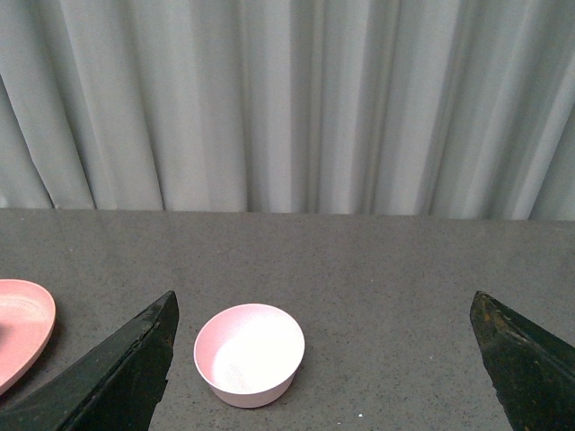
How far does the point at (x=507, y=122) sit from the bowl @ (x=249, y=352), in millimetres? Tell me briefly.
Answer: Close to 601 mm.
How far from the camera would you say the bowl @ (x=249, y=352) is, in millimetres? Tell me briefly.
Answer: Around 438 mm.
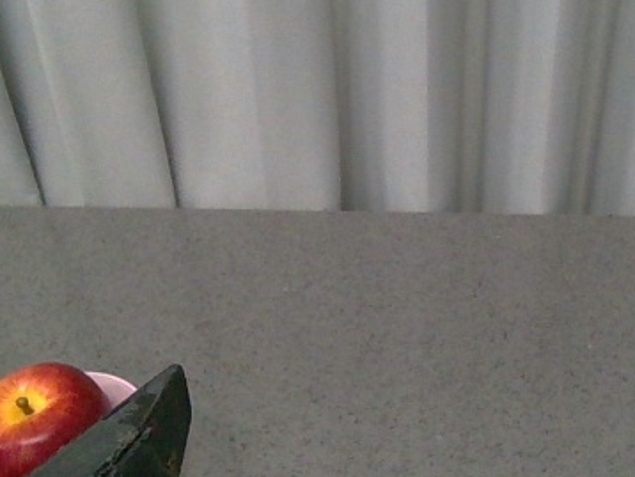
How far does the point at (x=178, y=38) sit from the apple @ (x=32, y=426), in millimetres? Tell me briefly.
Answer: Close to 403 mm.
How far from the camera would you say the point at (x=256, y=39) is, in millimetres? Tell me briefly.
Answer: Around 651 mm.
